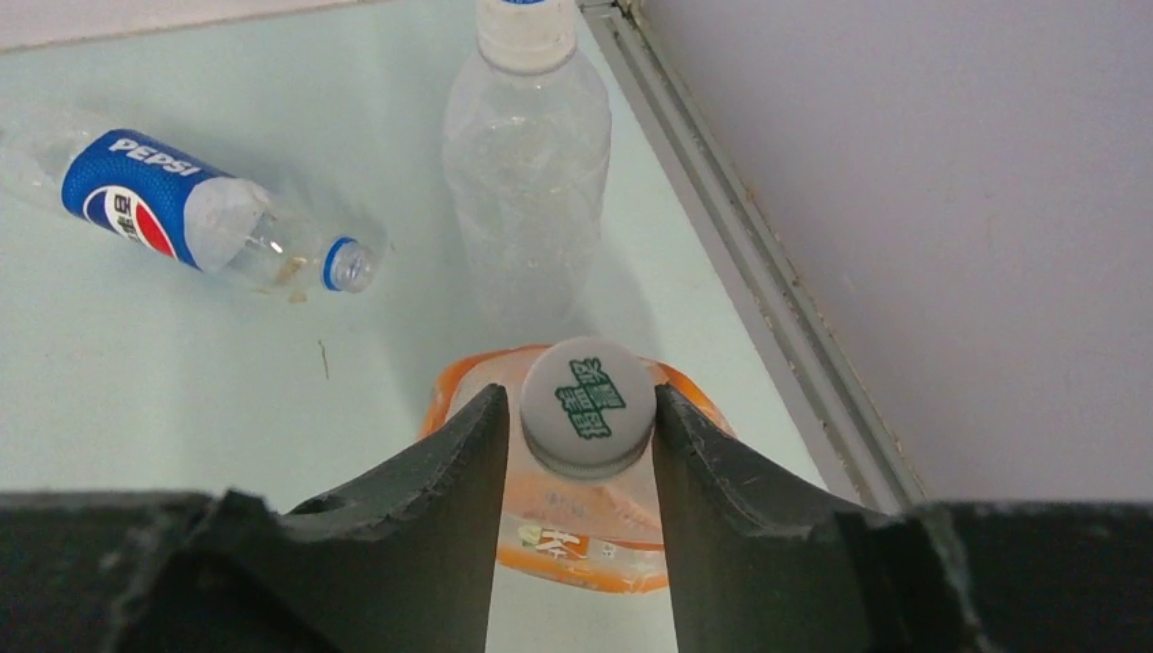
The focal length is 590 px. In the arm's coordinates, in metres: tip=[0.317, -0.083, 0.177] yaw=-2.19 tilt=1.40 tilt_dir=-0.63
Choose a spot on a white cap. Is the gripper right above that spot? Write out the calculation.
White cap: at (586, 406)
Where the gripper would land: (578, 397)
Gap right in the image ≈ 0.001 m
Gap up in the image ≈ -0.013 m
Image right, in the arm's axes = (cos(yaw), sin(yaw)) = (cos(-2.19), sin(-2.19)) = (-0.580, -0.814)
Image up, in the arm's axes = (-sin(yaw), cos(yaw)) = (0.814, -0.580)
Move = gap right × image right + gap up × image up = 0.001 × (-0.580, -0.814) + (-0.013) × (0.814, -0.580) = (-0.011, 0.007) m
Target = tip + move = (0.317, -0.083) + (-0.011, 0.007) = (0.306, -0.076) m
Distance to move = √((-0.011)² + 0.007²) = 0.013 m
Lined up (within 0.02 m)? 0.013 < 0.02, so yes
